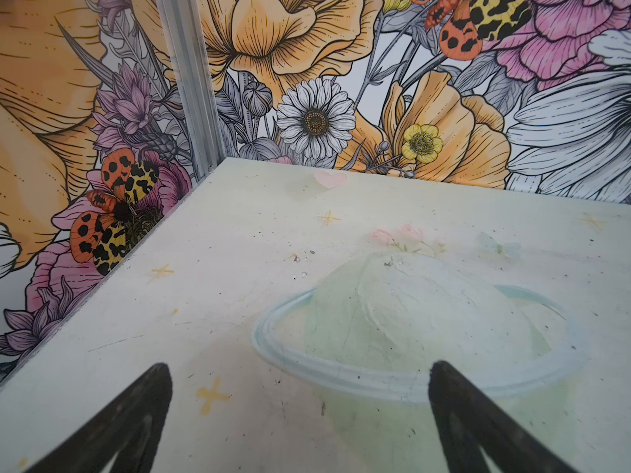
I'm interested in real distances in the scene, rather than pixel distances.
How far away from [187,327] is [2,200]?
181mm

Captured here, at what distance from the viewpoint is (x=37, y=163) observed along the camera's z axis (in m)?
0.224

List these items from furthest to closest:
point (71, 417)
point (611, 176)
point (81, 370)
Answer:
point (611, 176) → point (81, 370) → point (71, 417)

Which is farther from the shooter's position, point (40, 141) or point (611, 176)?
point (611, 176)

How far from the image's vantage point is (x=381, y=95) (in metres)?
0.382

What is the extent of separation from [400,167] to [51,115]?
1.439 ft

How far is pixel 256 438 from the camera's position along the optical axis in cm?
17.1

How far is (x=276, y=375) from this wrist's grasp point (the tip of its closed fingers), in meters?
0.117

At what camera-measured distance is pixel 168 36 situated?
346 mm

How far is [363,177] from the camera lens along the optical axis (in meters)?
0.413

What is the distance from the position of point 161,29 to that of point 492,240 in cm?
48.8

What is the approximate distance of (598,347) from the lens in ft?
0.745

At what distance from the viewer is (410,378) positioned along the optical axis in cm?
20.2

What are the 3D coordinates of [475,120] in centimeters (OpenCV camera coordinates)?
(22.2, -15.3, 37.8)

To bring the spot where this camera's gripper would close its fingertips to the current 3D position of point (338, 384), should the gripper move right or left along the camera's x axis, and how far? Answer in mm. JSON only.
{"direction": "right", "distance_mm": 22}

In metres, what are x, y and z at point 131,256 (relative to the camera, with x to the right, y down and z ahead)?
(-0.199, 0.020, 0.277)

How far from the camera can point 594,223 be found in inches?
13.59

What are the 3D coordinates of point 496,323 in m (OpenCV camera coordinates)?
(0.154, 0.069, 0.239)

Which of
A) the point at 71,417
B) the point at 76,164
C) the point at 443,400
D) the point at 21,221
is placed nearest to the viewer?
the point at 443,400

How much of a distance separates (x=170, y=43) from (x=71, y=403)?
0.400 metres

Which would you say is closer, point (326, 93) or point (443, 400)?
point (443, 400)

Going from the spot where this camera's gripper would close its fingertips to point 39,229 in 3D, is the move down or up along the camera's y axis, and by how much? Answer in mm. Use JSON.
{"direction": "up", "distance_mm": 53}

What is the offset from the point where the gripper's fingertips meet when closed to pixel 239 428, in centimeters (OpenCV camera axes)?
(-4.4, 6.9, 7.9)

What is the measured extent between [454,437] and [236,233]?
270 millimetres

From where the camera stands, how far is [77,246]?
0.272 metres

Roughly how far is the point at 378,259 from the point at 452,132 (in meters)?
0.237
